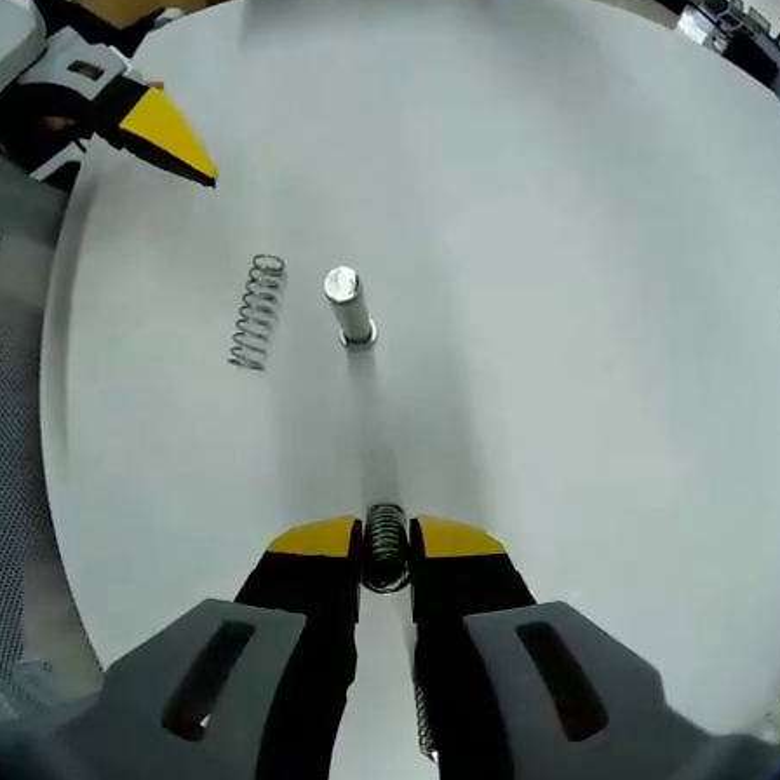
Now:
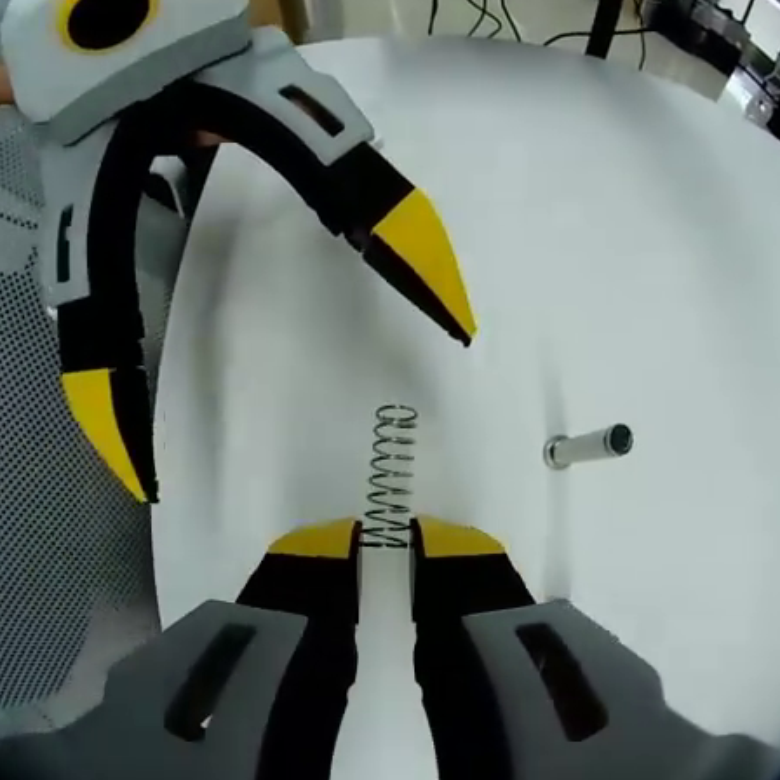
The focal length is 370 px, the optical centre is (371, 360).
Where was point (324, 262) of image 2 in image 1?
[156, 201]
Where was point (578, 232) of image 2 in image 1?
[408, 126]
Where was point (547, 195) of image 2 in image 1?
[377, 99]
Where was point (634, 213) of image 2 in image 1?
[487, 102]
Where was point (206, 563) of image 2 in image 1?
[73, 486]
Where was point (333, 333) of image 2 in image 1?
[155, 260]
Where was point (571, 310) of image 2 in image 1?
[387, 198]
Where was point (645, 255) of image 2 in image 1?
[494, 138]
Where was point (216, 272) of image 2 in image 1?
[81, 231]
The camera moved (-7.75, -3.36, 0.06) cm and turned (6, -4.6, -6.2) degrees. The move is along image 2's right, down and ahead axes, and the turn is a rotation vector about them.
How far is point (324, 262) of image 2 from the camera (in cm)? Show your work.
In image 1: (156, 201)
Lens distortion: too large to triangulate
Estimated depth ~ 19.8 cm
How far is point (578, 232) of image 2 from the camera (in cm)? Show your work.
In image 1: (408, 126)
Lens distortion: too large to triangulate
Estimated depth ~ 19.2 cm
